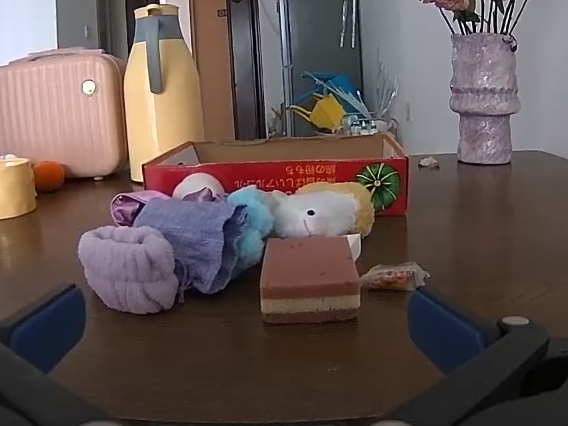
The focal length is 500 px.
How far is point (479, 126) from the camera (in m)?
0.839
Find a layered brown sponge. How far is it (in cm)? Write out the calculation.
Pixel: (308, 281)
Edges: (260, 281), (358, 279)
Size in the image = √((358 - 260)² + (281 - 279)²) = 98 px
Actual size ≈ 6.9 cm
Distance = focal length × actual size / size in the image = 500 × 6.9 / 98 = 35.2 cm
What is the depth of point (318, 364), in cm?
29.0
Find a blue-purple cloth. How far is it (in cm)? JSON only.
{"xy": [201, 231], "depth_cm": 40.6}
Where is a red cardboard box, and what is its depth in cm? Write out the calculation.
Pixel: (375, 161)
Edges: (143, 174), (407, 174)
Size in the image = 407 - 143 = 264 px
Actual size ≈ 32.7 cm
Distance = focal length × actual size / size in the image = 500 × 32.7 / 264 = 61.9 cm
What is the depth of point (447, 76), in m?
1.653
